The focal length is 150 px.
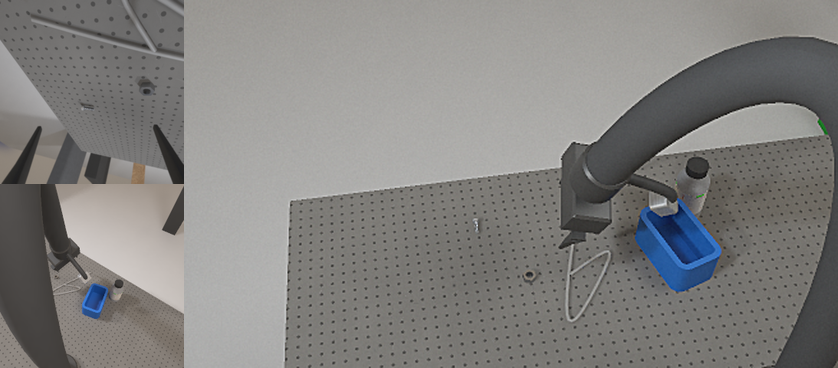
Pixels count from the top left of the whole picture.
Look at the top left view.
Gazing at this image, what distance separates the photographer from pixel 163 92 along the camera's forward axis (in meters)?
0.192

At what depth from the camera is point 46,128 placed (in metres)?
2.789

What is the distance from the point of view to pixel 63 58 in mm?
197

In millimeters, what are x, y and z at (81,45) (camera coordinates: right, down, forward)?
(-12, -52, 173)

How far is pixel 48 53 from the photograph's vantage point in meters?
0.198

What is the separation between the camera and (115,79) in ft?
0.652

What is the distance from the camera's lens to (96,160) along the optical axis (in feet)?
4.771

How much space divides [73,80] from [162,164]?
1.068ft

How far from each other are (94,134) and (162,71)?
0.238 m

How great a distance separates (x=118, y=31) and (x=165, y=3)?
45 millimetres

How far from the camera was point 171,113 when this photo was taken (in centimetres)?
22.0

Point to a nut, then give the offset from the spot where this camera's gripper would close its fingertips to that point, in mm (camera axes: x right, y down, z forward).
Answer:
(146, 91), offset (66, -28, 74)

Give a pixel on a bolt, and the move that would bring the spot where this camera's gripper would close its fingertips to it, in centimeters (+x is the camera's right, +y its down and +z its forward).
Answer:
(84, 107), offset (-1.6, 0.0, 14.7)

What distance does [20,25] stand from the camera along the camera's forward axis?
0.176 metres

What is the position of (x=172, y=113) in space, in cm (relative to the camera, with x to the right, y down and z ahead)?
(11.6, 3.1, 21.9)

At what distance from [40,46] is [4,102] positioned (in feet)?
8.463
